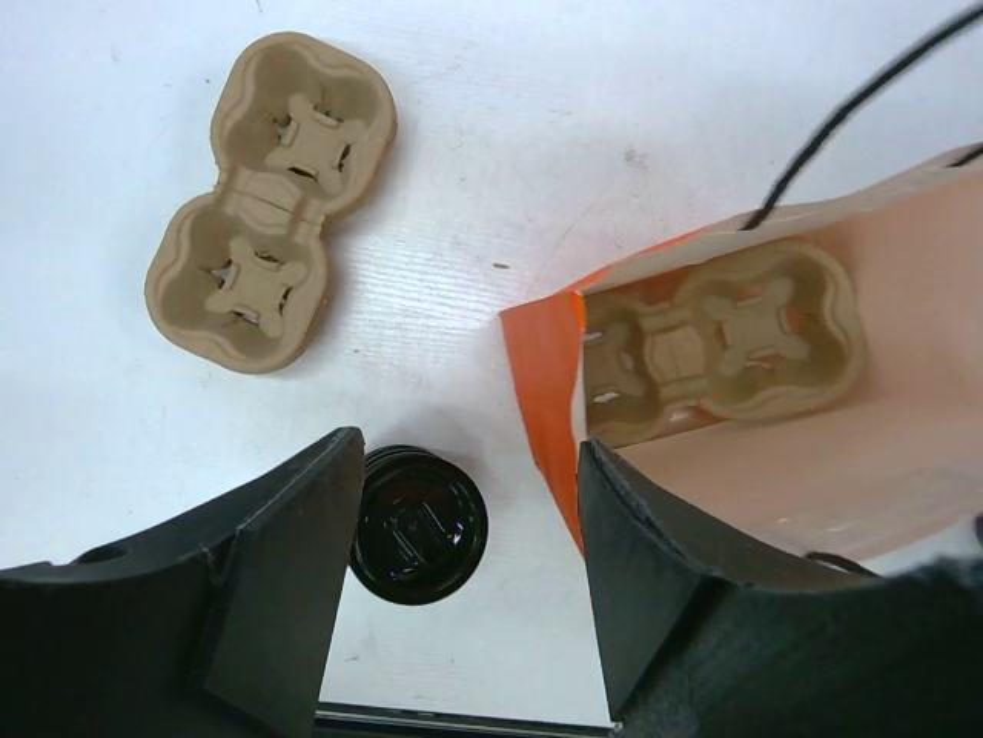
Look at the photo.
Input: Let me know the depth of the brown pulp cup carrier at (304, 114).
(a) 162.4 cm
(b) 41.5 cm
(c) 321.1 cm
(d) 82.1 cm
Output: b
Input: What is the lateral distance, with direction, from the gripper tips to the brown pulp cup carrier at (304, 114)?
(a) right: 12.7 cm
(b) left: 12.7 cm
Output: b
